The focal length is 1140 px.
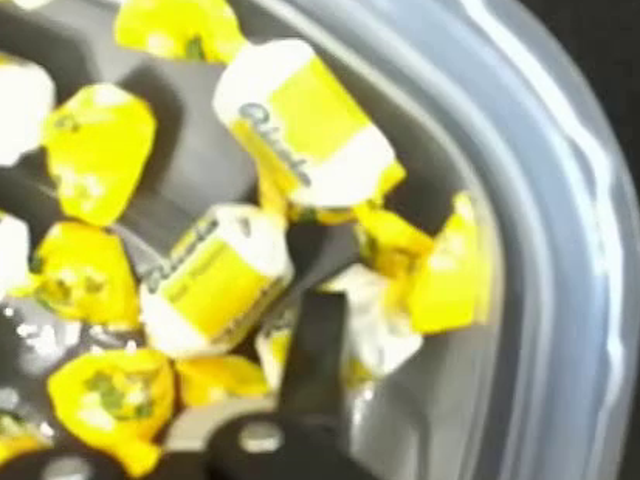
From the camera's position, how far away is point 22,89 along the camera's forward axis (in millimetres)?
169

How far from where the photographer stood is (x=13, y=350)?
0.602ft

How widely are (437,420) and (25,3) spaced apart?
84 mm

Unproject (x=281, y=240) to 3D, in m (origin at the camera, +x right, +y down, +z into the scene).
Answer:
(-0.005, 0.000, 0.168)

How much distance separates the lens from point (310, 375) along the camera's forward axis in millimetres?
133

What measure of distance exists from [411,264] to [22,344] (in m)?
0.064

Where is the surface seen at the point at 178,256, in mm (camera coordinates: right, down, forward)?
(-20, 2, 167)

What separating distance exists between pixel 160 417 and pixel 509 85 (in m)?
0.073

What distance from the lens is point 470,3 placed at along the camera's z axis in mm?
150

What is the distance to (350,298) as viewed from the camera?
0.532 ft

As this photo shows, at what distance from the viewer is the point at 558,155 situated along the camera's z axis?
152 millimetres

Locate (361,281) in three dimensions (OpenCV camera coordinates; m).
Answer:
(0.006, 0.006, 0.166)

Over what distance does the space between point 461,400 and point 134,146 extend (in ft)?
0.198

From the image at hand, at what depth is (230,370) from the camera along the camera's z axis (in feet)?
0.571

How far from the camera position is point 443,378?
167 millimetres

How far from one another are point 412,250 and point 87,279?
0.050 m

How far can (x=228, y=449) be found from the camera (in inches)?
4.59

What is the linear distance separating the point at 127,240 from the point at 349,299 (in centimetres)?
3.8
